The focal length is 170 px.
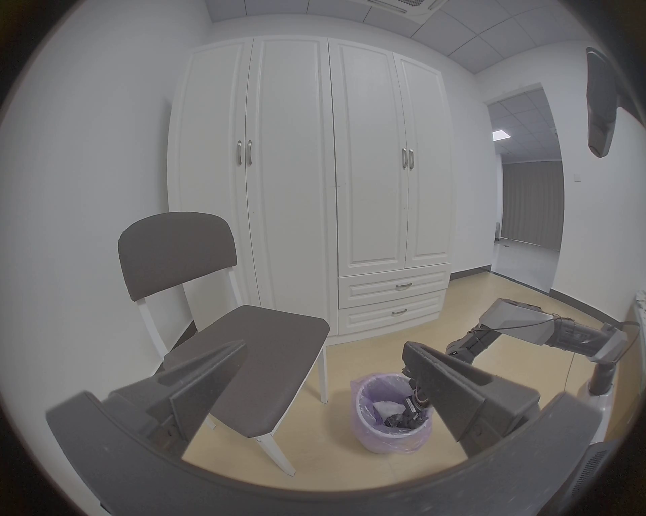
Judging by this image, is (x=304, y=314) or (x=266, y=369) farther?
(x=304, y=314)

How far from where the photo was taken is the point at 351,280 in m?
0.888

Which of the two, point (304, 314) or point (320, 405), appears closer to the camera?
point (320, 405)

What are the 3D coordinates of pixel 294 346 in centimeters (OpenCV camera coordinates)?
(-7.2, 22.6, 41.9)

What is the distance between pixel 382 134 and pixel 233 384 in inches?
43.21

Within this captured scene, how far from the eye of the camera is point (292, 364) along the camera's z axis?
360 mm

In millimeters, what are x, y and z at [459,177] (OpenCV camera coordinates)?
(1453, -871, 1440)

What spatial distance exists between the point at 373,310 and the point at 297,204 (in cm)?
71.6

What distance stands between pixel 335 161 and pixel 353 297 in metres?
0.690

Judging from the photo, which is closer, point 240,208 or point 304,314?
point 240,208

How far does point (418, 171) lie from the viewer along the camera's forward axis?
2.650 ft

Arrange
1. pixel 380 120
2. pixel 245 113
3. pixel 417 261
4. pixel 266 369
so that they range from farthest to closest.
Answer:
pixel 417 261 > pixel 380 120 > pixel 245 113 > pixel 266 369

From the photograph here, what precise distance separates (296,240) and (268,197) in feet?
0.751

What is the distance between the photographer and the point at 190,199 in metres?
0.646

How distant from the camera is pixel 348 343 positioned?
3.273ft

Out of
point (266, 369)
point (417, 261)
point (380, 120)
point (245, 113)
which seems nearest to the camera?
point (266, 369)

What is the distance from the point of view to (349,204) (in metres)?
0.790

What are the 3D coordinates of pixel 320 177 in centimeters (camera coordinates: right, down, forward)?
(-0.6, -36.4, 73.6)

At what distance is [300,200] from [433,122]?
36.33 inches

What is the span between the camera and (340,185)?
2.495 ft

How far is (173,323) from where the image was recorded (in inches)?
32.40

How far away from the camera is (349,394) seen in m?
0.655

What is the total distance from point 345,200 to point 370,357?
841 mm
